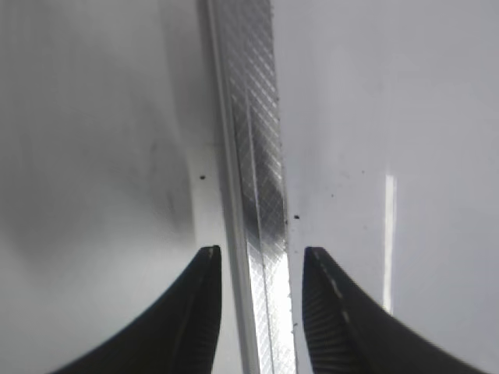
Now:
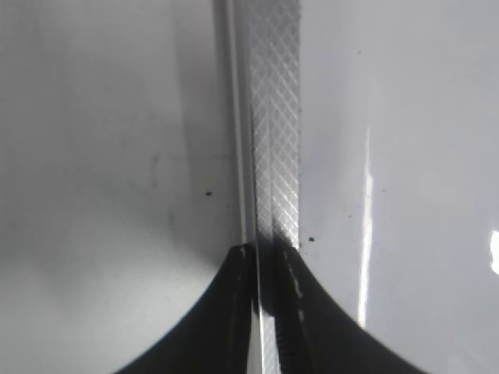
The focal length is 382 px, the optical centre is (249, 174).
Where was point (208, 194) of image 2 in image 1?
[202, 178]
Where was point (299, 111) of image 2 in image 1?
[277, 99]
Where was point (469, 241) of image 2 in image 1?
[450, 221]
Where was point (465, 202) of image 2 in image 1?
[443, 183]
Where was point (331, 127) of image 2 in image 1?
[310, 115]
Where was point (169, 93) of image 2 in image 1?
[163, 87]
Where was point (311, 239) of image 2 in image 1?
[296, 217]
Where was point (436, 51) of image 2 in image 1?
[404, 44]
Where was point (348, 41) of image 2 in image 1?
[321, 37]
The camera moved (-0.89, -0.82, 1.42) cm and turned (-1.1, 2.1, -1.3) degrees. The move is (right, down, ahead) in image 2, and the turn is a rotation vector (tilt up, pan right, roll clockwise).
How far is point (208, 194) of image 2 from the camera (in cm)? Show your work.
Match in image 1: (202, 178)
Lens distortion: small
Without the rotation = (202, 178) rotated by (1.1, -2.1, 1.3) degrees = (188, 169)
Parallax in y = 169 − 194 = -25 px
Pixels from centre = 169 − 174 = -5 px
Depth = (focal length × move down − pixels from centre × move ahead) / parallax = (382 × (-0.82) − (-5) × 1.42) / (-25) = (-313.24 − (-7.1)) / (-25) = -306.14 / (-25) = 12.2 cm
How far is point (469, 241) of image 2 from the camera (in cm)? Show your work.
Match in image 1: (450, 221)
Lens distortion: small
Without the rotation = (450, 221) rotated by (1.1, -2.1, 1.3) degrees = (431, 217)
Parallax in x = 431 − 469 = -38 px
Pixels from centre = 431 − 249 = 182 px
Depth = (focal length × move right − pixels from centre × move ahead) / parallax = (382 × (-0.89) − 182 × 1.42) / (-38) = (-339.98 − 258.44) / (-38) = -598.42 / (-38) = 15.7 cm
